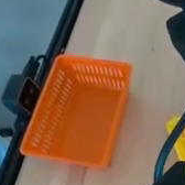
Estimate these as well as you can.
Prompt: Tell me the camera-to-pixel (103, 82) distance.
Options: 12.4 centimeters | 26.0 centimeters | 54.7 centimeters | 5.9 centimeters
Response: 54.7 centimeters

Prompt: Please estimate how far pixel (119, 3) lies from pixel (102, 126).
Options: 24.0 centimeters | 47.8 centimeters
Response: 24.0 centimeters

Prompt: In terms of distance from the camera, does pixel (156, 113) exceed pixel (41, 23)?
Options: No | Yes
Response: No

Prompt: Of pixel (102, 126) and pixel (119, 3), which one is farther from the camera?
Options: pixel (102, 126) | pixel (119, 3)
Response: pixel (119, 3)

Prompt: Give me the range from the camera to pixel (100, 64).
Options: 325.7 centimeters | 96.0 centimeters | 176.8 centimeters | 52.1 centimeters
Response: 52.1 centimeters

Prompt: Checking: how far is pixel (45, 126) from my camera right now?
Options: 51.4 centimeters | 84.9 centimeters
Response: 51.4 centimeters

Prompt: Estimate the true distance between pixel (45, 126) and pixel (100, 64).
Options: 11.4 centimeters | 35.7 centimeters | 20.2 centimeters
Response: 11.4 centimeters

